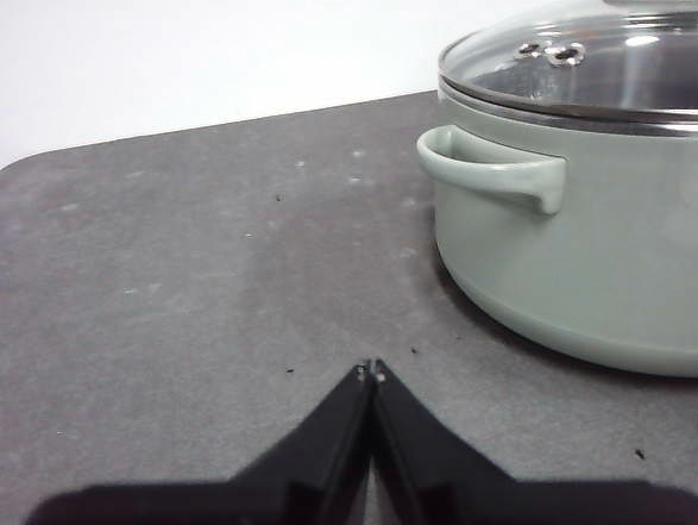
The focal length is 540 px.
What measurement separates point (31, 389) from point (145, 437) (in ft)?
0.305

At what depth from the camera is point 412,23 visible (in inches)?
29.11

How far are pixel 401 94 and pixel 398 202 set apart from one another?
1.213 ft

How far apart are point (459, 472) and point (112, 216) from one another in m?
0.509

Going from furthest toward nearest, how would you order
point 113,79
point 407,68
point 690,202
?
1. point 407,68
2. point 113,79
3. point 690,202

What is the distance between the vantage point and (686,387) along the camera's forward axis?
26.2cm

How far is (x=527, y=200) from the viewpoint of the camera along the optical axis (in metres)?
0.233

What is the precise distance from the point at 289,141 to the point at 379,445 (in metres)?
0.580

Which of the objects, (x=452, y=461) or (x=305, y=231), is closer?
(x=452, y=461)

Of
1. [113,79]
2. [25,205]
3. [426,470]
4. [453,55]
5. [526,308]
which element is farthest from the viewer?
[113,79]

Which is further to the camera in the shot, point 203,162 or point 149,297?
point 203,162

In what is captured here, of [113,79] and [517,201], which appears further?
[113,79]

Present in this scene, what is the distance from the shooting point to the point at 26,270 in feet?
1.477

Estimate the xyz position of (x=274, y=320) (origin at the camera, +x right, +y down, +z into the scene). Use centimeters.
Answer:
(-4.9, 3.8, 35.4)

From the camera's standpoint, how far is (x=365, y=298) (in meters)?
0.362

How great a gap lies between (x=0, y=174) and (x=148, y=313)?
0.433 meters

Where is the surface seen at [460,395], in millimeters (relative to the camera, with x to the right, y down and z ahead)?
(58, 70, 279)

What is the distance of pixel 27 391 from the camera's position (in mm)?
325

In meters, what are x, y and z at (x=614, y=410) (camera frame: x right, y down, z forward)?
(0.129, 0.072, 0.258)

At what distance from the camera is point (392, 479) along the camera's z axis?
0.300 feet

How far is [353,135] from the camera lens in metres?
0.639

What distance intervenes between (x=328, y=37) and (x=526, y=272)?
57.6 cm

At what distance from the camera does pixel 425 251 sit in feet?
1.321
